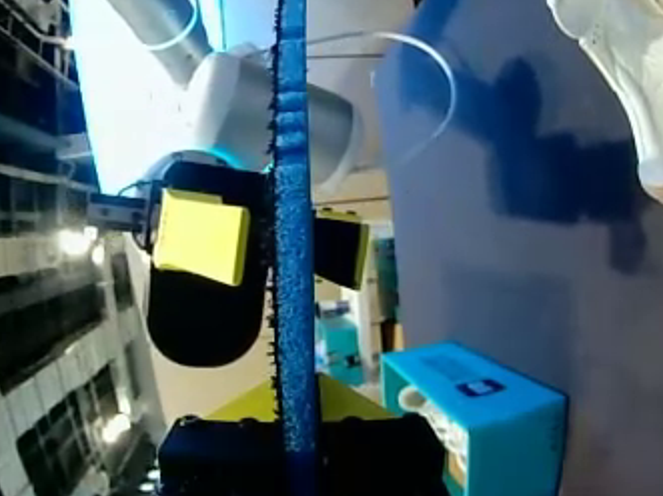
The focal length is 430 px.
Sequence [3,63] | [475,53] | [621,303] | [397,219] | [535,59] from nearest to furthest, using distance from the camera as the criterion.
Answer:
[621,303], [535,59], [475,53], [397,219], [3,63]

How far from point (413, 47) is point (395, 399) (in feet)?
2.23

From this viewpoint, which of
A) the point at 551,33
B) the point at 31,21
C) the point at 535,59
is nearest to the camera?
the point at 551,33

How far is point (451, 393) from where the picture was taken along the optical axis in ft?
1.71

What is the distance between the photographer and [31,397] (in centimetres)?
367.4

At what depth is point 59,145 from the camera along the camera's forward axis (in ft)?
14.56

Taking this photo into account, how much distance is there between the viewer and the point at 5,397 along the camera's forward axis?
3267 mm

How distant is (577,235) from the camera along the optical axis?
407mm

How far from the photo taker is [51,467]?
3.73 m

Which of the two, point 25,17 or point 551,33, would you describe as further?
point 25,17

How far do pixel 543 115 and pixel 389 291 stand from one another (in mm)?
1715

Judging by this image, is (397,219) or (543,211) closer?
(543,211)

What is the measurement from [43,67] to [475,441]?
18.773 feet

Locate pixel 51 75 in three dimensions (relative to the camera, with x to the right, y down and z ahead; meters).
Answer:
(-3.542, -2.147, 4.179)

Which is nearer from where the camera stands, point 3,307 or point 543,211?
point 543,211

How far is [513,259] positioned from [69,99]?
5.81m

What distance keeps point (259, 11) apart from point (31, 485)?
511.9 cm

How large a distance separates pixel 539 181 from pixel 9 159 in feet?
16.35

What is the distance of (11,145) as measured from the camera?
361.0 centimetres

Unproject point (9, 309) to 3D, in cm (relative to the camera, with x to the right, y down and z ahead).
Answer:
(-342.4, 73.9, 355.6)

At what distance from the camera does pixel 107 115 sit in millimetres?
1552

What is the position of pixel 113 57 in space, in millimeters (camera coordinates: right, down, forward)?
(-893, -777, 1444)

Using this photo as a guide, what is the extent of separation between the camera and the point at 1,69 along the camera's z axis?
129.96 inches
